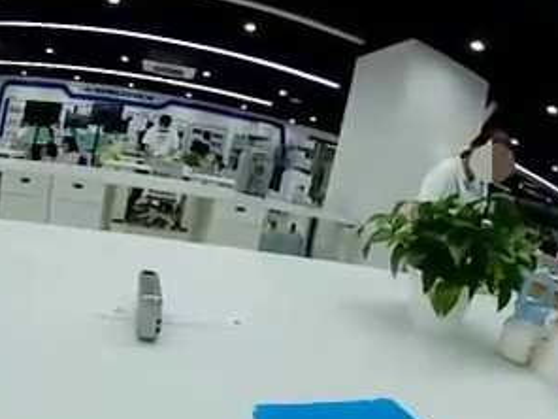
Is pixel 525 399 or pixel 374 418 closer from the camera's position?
pixel 374 418

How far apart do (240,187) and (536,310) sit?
2851 mm

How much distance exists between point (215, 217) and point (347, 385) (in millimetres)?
2273

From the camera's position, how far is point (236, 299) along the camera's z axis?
29.48 inches

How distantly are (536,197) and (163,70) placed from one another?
17.515 feet

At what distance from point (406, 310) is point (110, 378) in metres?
0.749

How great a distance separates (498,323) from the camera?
3.278 ft

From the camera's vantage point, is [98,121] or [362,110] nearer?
[362,110]

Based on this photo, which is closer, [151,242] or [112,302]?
[112,302]

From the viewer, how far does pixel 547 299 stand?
692mm

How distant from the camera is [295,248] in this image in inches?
147.58

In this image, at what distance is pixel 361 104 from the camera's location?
3.505 m

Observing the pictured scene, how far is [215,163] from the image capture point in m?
5.302

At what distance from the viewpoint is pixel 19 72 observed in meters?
5.046

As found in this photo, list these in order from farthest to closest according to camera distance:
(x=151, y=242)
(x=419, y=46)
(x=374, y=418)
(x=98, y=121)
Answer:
(x=98, y=121), (x=419, y=46), (x=151, y=242), (x=374, y=418)

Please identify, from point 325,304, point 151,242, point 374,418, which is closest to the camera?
point 374,418

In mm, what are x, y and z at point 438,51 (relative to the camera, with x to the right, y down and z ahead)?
(1320, -1367, 2987)

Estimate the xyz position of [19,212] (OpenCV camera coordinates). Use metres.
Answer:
(-1.668, -0.042, 2.181)

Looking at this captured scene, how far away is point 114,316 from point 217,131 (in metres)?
4.969

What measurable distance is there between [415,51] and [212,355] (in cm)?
306.9

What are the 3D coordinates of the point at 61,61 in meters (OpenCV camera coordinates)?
(-3.178, -2.321, 5.000)

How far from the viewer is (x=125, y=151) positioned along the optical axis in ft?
16.961

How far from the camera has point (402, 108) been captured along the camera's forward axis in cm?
293.1
